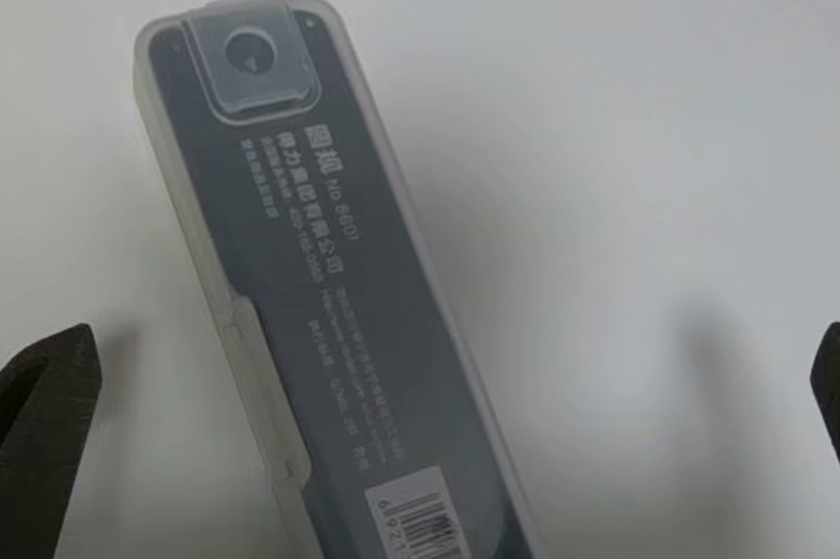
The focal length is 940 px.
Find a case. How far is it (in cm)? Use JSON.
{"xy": [393, 480], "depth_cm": 15.2}
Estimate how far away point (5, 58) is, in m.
0.164
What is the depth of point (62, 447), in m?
0.108
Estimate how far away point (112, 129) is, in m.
0.167
